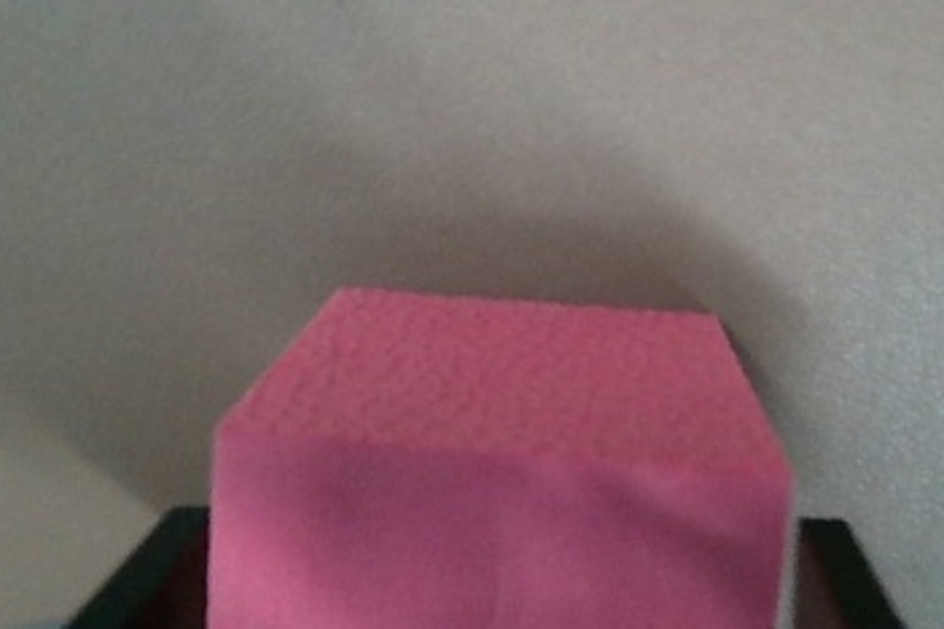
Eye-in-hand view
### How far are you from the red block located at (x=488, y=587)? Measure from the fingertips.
6.2 cm

